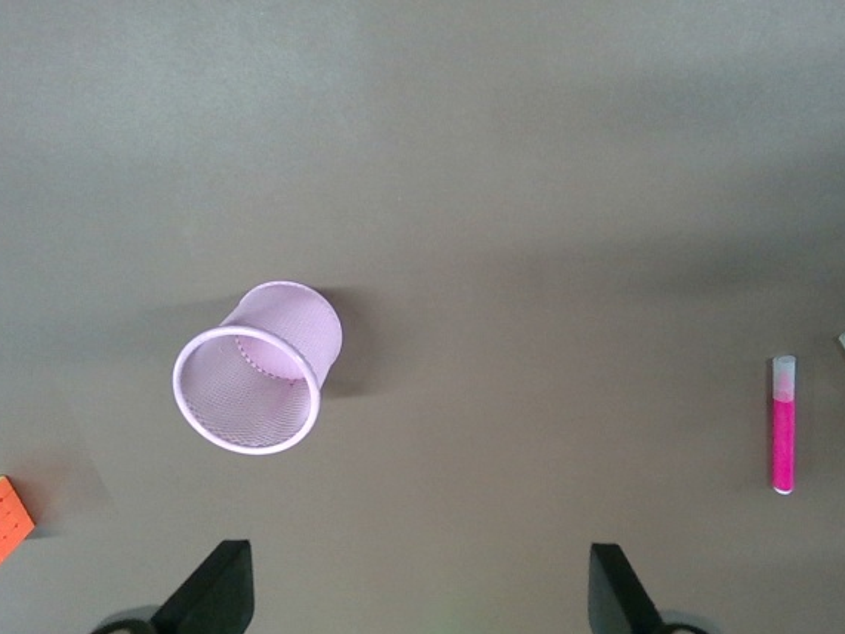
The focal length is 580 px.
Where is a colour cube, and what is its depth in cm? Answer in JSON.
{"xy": [2, 520], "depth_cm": 49.1}
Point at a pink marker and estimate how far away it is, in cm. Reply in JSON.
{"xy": [782, 427], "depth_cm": 46.8}
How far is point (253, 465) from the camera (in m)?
0.495
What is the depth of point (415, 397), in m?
0.464
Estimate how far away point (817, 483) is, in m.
0.503
